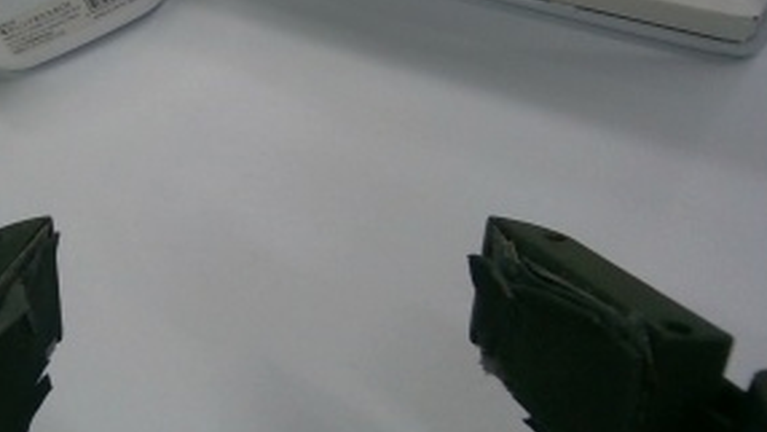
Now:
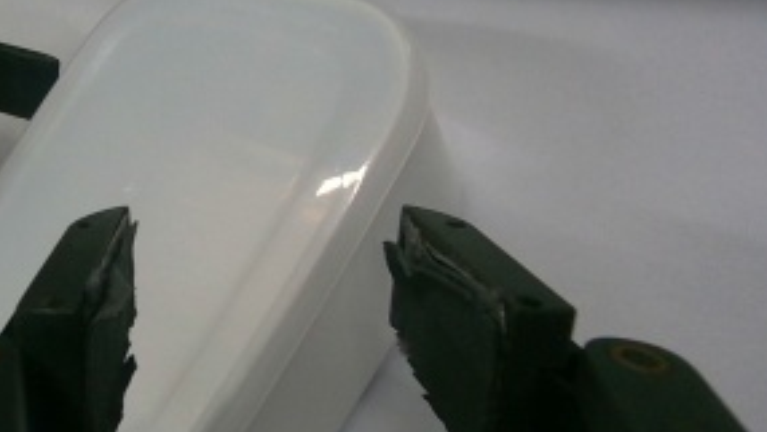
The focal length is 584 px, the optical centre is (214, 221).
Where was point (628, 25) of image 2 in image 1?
[425, 91]
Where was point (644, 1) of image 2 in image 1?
[436, 77]
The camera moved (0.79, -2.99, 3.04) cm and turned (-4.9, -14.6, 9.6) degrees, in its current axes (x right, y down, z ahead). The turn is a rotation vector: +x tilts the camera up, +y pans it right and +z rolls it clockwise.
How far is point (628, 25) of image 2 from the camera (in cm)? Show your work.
In image 1: (425, 91)
Lens distortion: small
Corrected for the turn = (425, 91) rotated by (4.9, 14.6, -9.6) degrees = (588, -38)
Disparity in y = -38 − 25 = -63 px
Pixels from centre = -38 − 221 = -259 px
Depth = (focal length × move down − pixels from centre × move ahead) ÷ disparity = (584 × (-2.99) − (-259) × 3.04) ÷ (-63) = (-1746.16 − (-787.36)) ÷ (-63) = -958.8 ÷ (-63) = 15.2 cm
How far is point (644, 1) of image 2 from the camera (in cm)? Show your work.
In image 1: (436, 77)
Lens distortion: small
Corrected for the turn = (436, 77) rotated by (4.9, 14.6, -9.6) degrees = (600, -58)
Disparity in y = -58 − 1 = -59 px
Pixels from centre = -58 − 221 = -279 px
Depth = (focal length × move down − pixels from centre × move ahead) ÷ disparity = (584 × (-2.99) − (-279) × 3.04) ÷ (-59) = (-1746.16 − (-848.16)) ÷ (-59) = -898 ÷ (-59) = 15.2 cm
